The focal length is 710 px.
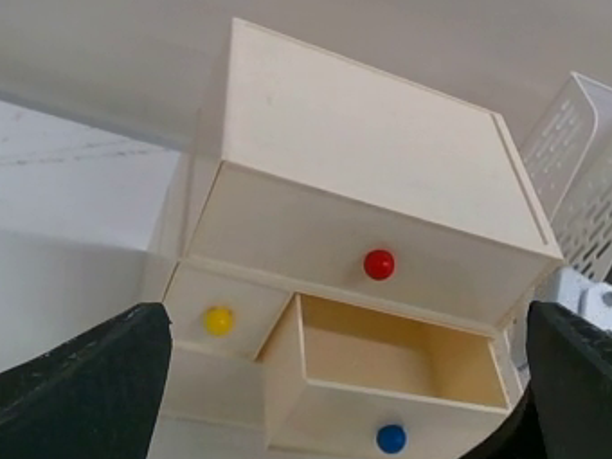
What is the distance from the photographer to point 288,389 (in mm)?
426

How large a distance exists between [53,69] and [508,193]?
1.601ft

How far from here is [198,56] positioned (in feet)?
2.392

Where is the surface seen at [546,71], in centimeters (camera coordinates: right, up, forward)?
(26.3, 17.4, 75.2)

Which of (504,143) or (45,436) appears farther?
(504,143)

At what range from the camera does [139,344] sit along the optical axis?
13.3 centimetres

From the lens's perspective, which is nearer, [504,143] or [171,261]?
[171,261]

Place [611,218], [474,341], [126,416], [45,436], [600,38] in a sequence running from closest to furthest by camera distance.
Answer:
[45,436] < [126,416] < [474,341] < [611,218] < [600,38]

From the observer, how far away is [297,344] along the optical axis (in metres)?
0.429

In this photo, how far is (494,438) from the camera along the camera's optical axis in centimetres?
31.7

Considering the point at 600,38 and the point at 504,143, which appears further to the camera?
the point at 600,38

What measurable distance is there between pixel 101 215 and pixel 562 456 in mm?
589

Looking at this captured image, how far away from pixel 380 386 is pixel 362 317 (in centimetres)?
6.2

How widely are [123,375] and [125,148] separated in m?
0.641

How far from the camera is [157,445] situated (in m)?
0.511

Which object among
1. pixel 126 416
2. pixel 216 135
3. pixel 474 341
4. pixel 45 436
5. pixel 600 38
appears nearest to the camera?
pixel 45 436

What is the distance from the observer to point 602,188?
0.660 meters

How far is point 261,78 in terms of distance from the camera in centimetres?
45.8

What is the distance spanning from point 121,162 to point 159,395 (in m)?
0.603

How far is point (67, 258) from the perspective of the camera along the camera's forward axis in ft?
1.989

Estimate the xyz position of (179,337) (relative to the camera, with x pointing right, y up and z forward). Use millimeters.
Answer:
(-83, -71, 472)

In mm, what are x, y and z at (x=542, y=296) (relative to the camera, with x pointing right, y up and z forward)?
(88, -25, 255)

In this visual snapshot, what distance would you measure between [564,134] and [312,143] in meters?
0.299
